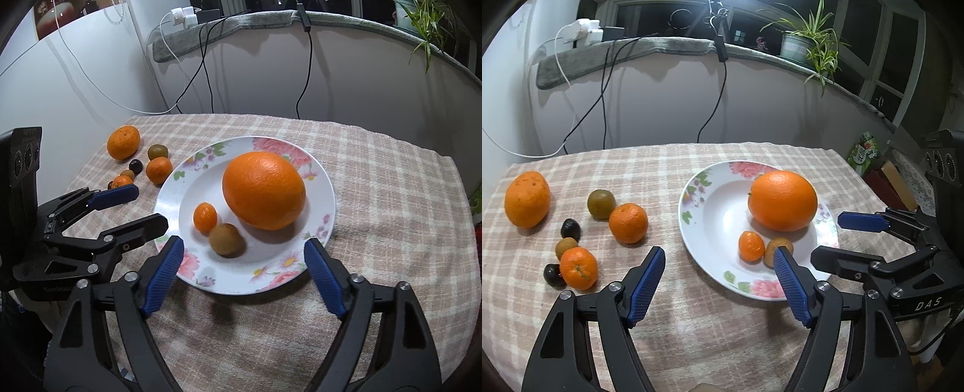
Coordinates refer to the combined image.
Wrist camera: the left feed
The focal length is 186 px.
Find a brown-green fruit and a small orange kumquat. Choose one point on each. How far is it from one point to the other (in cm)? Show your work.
Brown-green fruit: pixel (226, 240), depth ≈ 15.0 cm
Small orange kumquat: pixel (205, 217), depth ≈ 17.3 cm
Difference across the image ≈ 2.7 cm
Depth difference = 17.3 - 15.0 = 2.3 cm
Distance = √(difference across the image² + depth difference²) = √(2.7² + 2.3²) = 3.5 cm
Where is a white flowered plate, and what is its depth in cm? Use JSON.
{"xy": [187, 193], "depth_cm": 20.6}
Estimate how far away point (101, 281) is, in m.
0.069
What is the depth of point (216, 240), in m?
0.153
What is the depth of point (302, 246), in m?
0.140
